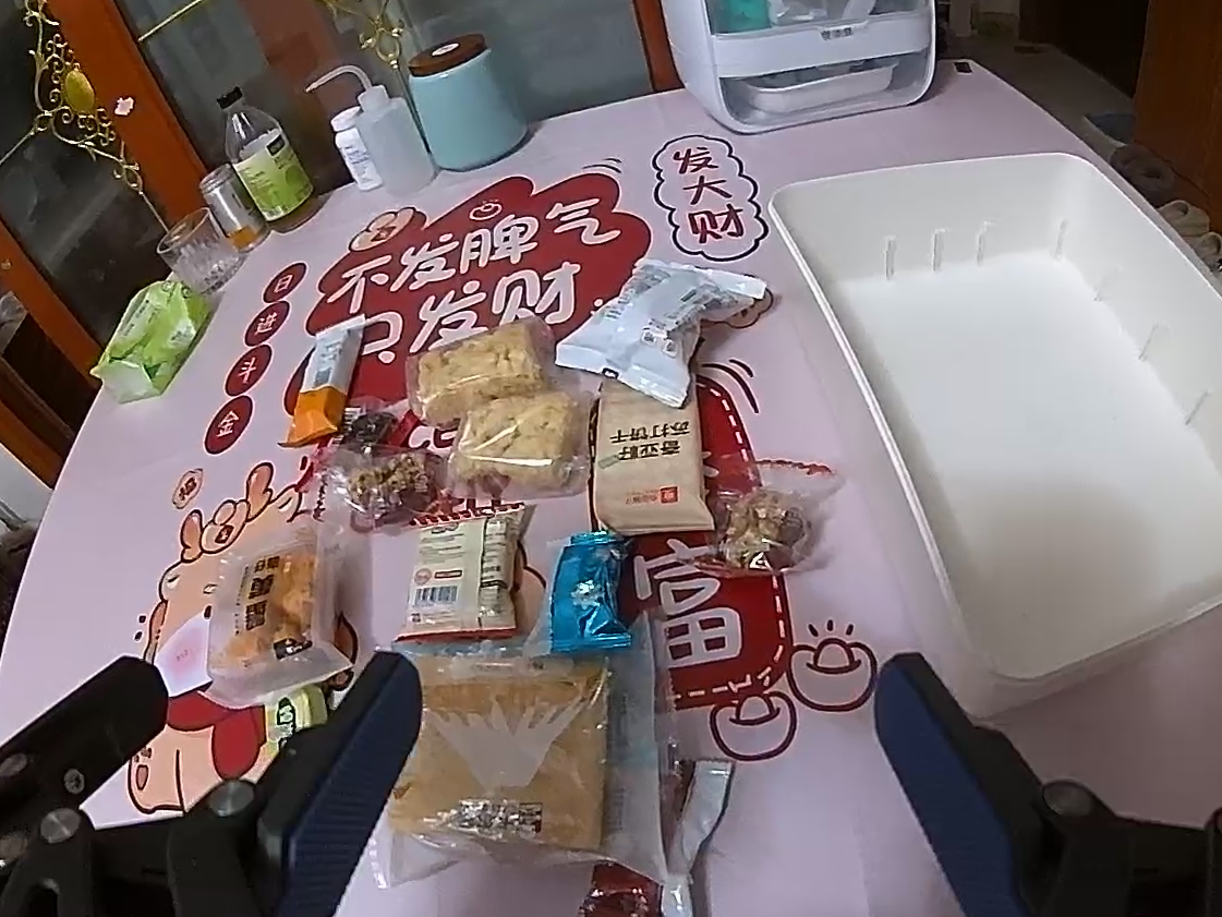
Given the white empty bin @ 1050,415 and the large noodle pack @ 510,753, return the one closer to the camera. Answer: the large noodle pack
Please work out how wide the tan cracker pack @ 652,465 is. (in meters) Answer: ~0.060 meters
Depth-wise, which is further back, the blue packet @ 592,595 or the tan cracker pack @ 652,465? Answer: the tan cracker pack
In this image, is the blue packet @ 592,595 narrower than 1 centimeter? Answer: no
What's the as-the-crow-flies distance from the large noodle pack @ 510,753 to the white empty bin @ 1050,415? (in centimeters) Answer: ~35.4 centimeters
